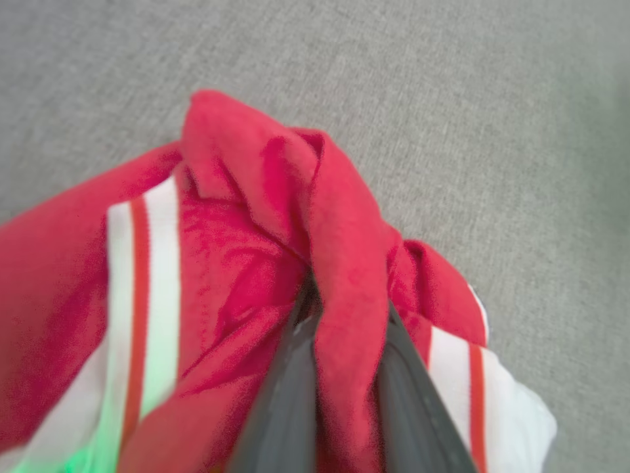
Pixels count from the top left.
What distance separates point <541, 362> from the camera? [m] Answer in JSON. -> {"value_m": 0.128}
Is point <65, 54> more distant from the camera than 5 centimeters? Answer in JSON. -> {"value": true}
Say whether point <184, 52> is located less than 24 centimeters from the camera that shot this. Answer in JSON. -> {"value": true}
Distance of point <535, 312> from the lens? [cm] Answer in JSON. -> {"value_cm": 13.3}
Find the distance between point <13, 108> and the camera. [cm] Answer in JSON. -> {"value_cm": 10.2}
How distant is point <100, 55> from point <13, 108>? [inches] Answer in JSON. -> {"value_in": 1.2}
